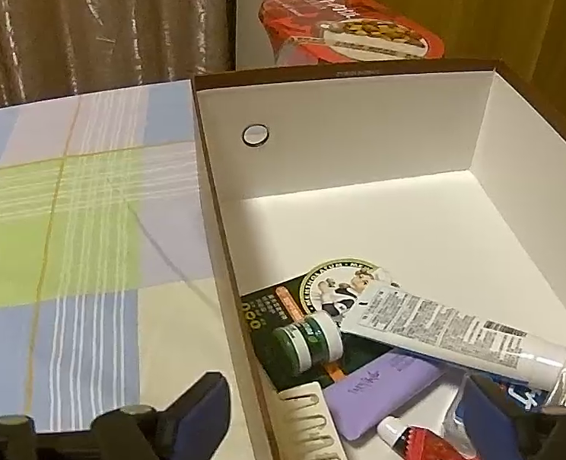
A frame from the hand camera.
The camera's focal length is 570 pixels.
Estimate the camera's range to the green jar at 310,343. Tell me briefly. Estimated at 12.8 inches.
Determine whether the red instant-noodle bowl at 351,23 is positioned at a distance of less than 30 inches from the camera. Yes
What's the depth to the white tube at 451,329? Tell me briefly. 12.2 inches, roughly.
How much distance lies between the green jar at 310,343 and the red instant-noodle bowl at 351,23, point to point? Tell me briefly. Just about 12.6 inches.
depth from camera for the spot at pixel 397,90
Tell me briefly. It's about 16.5 inches away.
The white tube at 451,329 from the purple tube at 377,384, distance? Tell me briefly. The distance is about 2.1 inches.
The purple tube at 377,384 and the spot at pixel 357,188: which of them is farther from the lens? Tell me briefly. The spot at pixel 357,188, I'd say.
